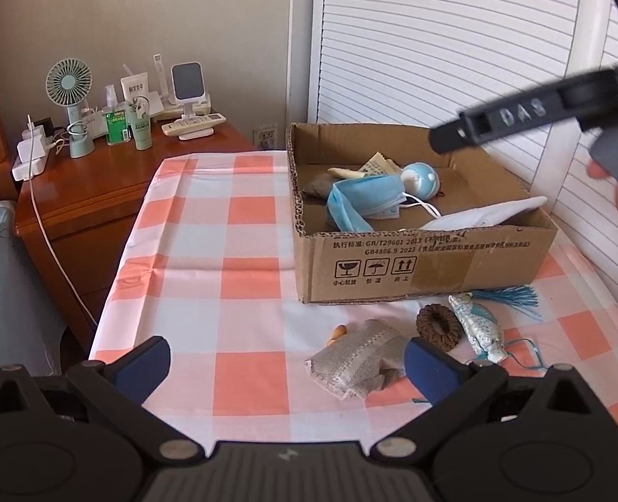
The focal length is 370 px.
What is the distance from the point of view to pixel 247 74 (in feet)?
3.165

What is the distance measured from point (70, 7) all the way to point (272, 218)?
76.5cm

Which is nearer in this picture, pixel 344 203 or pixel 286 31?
pixel 344 203

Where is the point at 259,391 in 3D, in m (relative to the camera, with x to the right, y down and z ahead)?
(-0.036, 0.104, 0.258)

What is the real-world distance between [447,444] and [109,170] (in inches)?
27.52

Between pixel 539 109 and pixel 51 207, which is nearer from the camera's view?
pixel 539 109

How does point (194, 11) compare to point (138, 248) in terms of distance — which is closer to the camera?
point (138, 248)

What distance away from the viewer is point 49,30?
1.948 feet

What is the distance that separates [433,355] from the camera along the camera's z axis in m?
0.116

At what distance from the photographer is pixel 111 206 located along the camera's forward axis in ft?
1.807

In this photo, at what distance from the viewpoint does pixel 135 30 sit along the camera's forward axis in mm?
722

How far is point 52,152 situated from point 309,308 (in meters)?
0.725

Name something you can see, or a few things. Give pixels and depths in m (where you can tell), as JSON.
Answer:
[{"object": "grey woven fabric pouch", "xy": [356, 366], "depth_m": 0.246}, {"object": "brown ring-shaped hair tie", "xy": [439, 325]}, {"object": "blue tassel", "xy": [513, 299], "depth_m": 0.336}, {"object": "pink-and-white checked tabletop", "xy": [213, 237], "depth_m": 0.385}, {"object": "shallow brown cardboard box", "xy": [416, 267], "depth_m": 0.304}, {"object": "blue-patterned white cloth doll", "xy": [480, 327], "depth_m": 0.276}]

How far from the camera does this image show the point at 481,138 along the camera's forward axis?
0.494ft

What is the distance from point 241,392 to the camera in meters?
0.255

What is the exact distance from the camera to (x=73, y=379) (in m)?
0.075

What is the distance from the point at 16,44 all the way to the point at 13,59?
0.037m

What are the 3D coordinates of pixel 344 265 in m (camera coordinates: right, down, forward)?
(0.029, 0.012, 0.293)
